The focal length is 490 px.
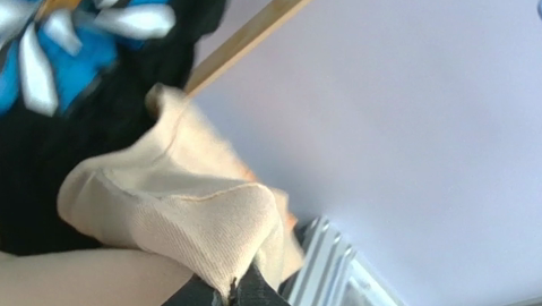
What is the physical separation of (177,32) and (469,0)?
320 mm

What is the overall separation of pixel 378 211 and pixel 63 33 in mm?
526

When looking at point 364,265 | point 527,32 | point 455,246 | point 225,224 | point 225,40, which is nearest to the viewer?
point 225,224

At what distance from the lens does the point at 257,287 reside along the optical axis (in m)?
0.104

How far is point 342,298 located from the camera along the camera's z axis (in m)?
0.760

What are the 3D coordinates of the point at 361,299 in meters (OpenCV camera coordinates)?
(0.146, 0.239, 0.793)

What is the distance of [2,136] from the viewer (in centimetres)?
34.3

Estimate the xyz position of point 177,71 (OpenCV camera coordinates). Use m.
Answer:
(-0.099, -0.083, 0.509)

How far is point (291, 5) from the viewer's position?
1.730ft

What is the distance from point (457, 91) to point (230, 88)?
301 millimetres

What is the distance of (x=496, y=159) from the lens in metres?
0.651

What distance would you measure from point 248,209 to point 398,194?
626 millimetres

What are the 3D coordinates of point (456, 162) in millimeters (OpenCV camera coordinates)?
(245, 14, 672)

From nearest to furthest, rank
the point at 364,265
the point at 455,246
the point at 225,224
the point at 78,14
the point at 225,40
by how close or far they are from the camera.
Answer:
the point at 225,224 → the point at 78,14 → the point at 225,40 → the point at 455,246 → the point at 364,265

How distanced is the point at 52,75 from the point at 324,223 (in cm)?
53.1

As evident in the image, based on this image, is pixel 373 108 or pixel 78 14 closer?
pixel 78 14

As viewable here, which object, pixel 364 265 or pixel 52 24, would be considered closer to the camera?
pixel 52 24

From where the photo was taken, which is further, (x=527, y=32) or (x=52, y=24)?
(x=527, y=32)

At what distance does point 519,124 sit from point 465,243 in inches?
8.22

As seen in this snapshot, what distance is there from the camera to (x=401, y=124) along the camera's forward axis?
66.5 centimetres

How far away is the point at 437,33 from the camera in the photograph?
58.6 centimetres

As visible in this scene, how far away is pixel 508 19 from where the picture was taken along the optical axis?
21.92 inches

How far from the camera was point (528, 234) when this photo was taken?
69.7 cm
